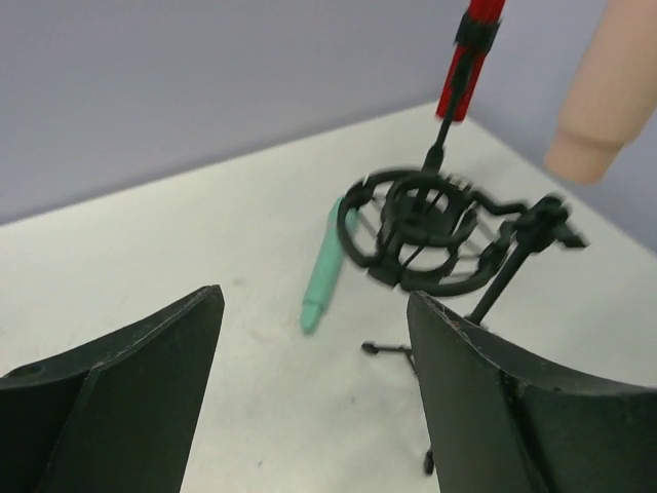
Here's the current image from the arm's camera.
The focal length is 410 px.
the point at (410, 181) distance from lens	240 mm
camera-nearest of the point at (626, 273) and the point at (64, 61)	The point at (64, 61)
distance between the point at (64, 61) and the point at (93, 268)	271 mm
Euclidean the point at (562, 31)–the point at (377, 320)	615 mm
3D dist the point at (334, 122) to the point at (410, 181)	633 mm
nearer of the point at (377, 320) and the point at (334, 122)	The point at (377, 320)
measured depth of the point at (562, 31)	703 mm
